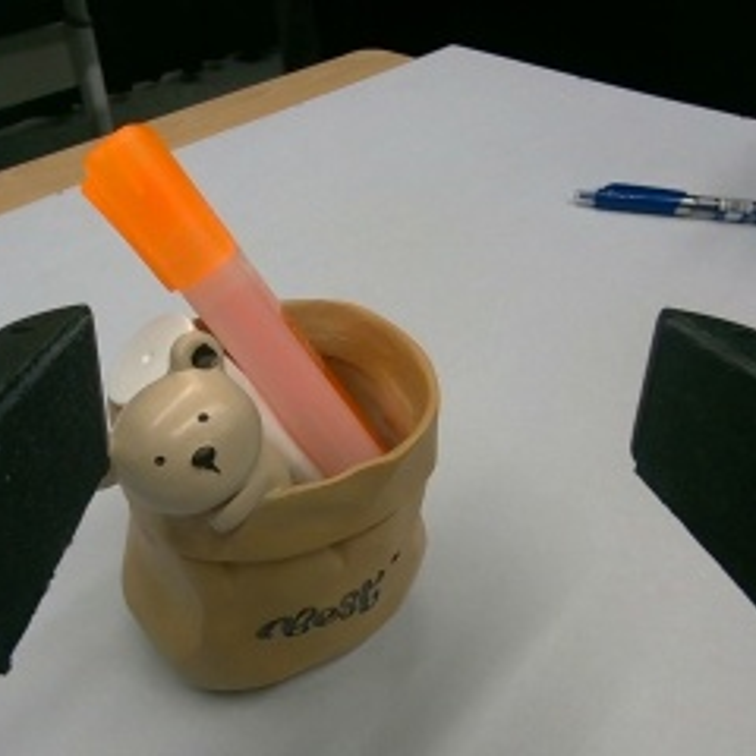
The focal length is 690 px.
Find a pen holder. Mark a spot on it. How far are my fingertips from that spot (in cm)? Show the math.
Where the fingertips would meet: pixel (351, 349), depth ≈ 10.8 cm
Pen holder: pixel (259, 600), depth ≈ 15.6 cm
Ahead = object depth − fingertip depth = 15.6 − 10.8 = 4.8 cm
Right of the fingertips ≈ -1.9 cm
Down from the fingertips ≈ 5.5 cm
Straight-line distance = √(ahead² + right² + down²) = √(4.8² + (-1.9)² + 5.5²) = 7.5 cm
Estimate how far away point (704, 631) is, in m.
0.20
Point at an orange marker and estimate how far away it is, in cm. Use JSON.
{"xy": [137, 187], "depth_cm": 14.6}
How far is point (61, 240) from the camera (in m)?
0.36
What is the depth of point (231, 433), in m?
0.12
